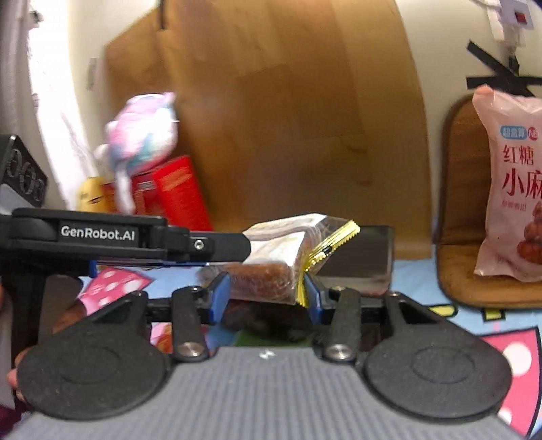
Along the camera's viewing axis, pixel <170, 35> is 37.9 centimetres out.
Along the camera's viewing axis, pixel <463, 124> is 24.1 centimetres out.
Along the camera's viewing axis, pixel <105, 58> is 46.3 centimetres out.
